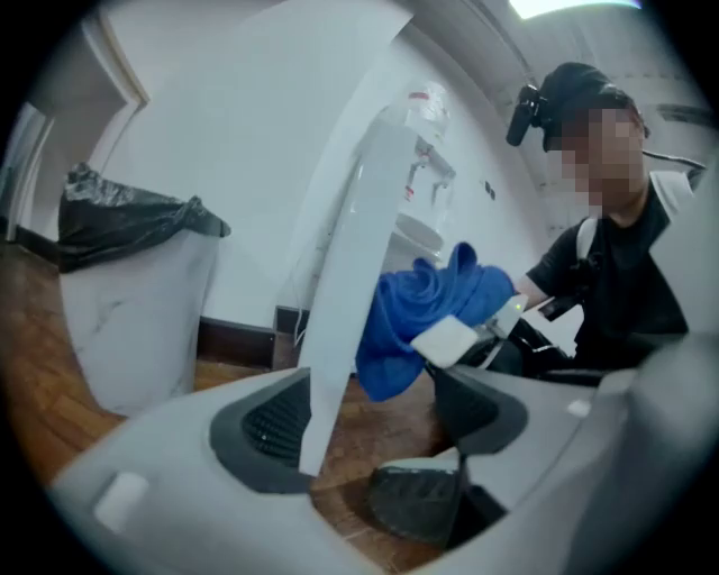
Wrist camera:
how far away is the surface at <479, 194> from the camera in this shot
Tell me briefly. The depth is 110.9 centimeters.
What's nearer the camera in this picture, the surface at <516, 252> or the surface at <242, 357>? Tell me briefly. The surface at <242, 357> is nearer the lens.
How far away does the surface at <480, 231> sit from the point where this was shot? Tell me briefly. Roughly 115.7 centimeters.
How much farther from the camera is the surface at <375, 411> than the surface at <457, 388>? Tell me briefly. It's 26.8 centimeters deeper.
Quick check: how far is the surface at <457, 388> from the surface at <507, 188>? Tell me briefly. Around 229.8 centimeters, point to point.
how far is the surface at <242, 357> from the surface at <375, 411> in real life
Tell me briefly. About 32.3 centimeters.
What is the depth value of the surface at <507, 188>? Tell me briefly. Roughly 136.3 centimeters.
